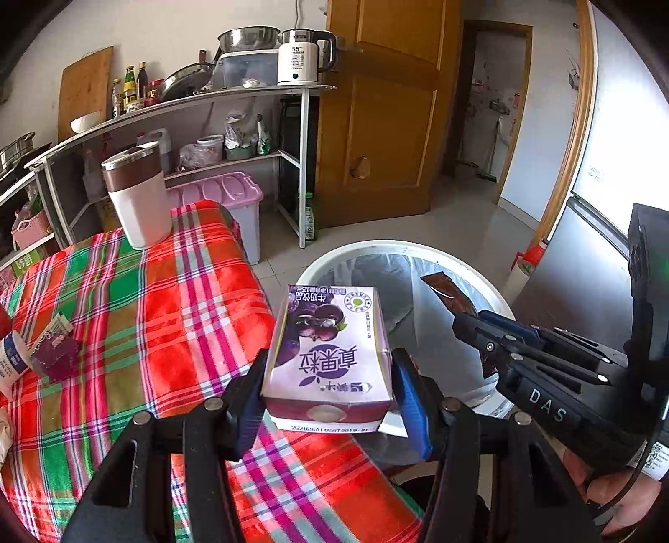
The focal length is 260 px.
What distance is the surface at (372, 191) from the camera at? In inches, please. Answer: Around 50 in.
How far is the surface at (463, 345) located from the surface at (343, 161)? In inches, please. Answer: ~41 in
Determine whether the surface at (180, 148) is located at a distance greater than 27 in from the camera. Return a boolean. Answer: True
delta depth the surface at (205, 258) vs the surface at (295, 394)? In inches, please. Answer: About 7 in further away.
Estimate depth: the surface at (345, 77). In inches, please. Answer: Estimated at 32 in.
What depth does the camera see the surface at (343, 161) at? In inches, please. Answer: Roughly 43 in from the viewpoint.
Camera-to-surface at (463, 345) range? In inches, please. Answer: Somewhere near 11 in.
